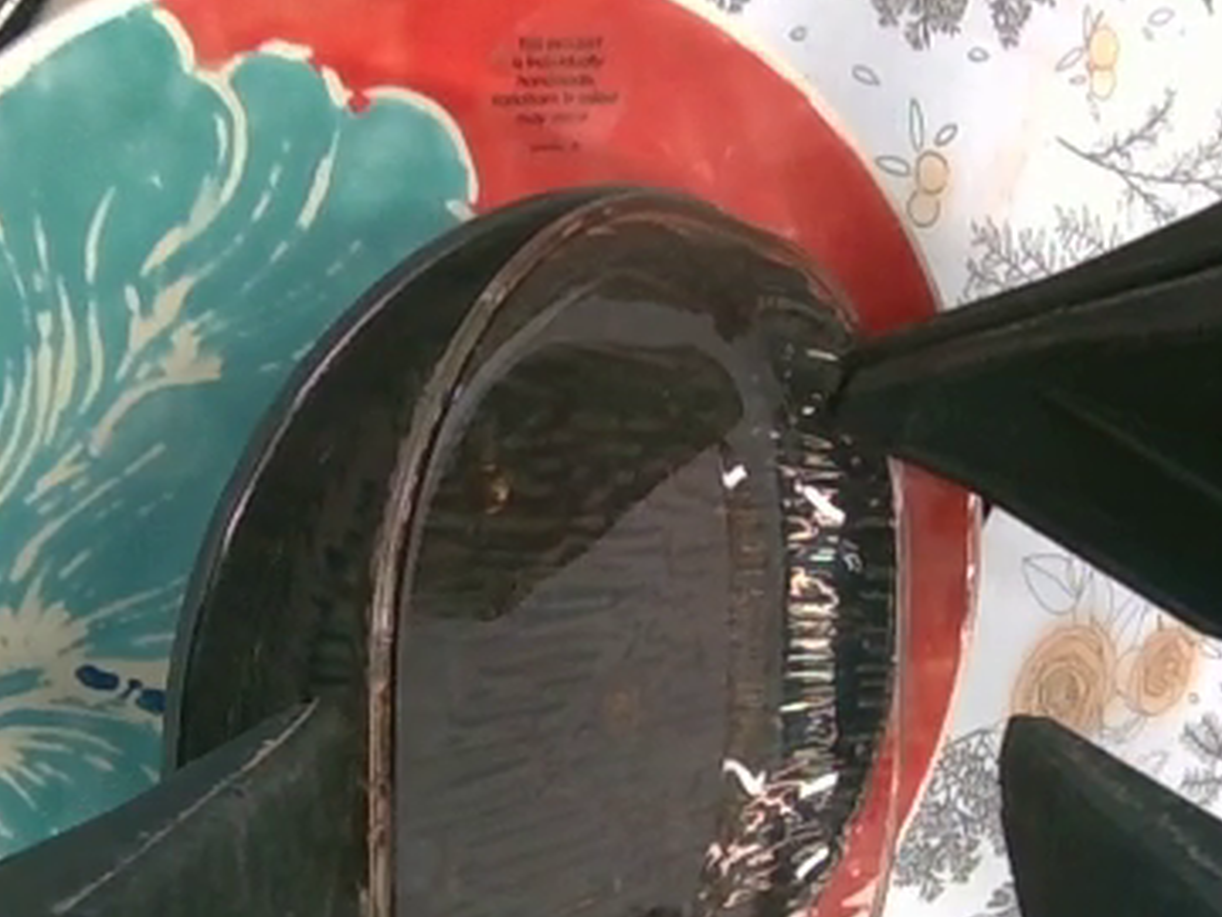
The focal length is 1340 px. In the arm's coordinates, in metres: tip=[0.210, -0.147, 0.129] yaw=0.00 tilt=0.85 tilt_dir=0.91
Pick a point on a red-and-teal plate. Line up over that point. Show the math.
Red-and-teal plate: pixel (643, 42)
Where the gripper would land: (482, 643)
Offset right in the picture ≈ 0.047 m
Offset up in the picture ≈ 0.087 m
Picture right, in the arm's axes = (cos(yaw), sin(yaw)) = (cos(0.00), sin(0.00)) = (1.000, 0.000)
Picture up, in the arm's axes = (-sin(yaw), cos(yaw)) = (0.000, 1.000)
Move = offset right × picture right + offset up × picture up = 0.047 × (1.000, 0.000) + 0.087 × (0.000, 1.000) = (0.047, 0.087) m
Target = tip + move = (0.210, -0.147) + (0.047, 0.087) = (0.257, -0.060) m
Distance to move = √(0.047² + 0.087²) = 0.099 m
Lined up before moving (within 0.02 m)? 0.099 ≥ 0.02, so no
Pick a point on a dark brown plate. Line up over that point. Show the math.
Dark brown plate: pixel (609, 738)
Where the gripper would land: (482, 643)
Offset right in the picture ≈ 0.023 m
Offset up in the picture ≈ -0.020 m
Picture right, in the arm's axes = (cos(yaw), sin(yaw)) = (cos(0.00), sin(0.00)) = (1.000, 0.000)
Picture up, in the arm's axes = (-sin(yaw), cos(yaw)) = (0.000, 1.000)
Move = offset right × picture right + offset up × picture up = 0.023 × (1.000, 0.000) + (-0.020) × (0.000, 1.000) = (0.023, -0.020) m
Target = tip + move = (0.210, -0.147) + (0.023, -0.020) = (0.233, -0.167) m
Distance to move = √(0.023² + (-0.020)²) = 0.030 m
Lined up before moving (within 0.02 m)? 0.030 ≥ 0.02, so no
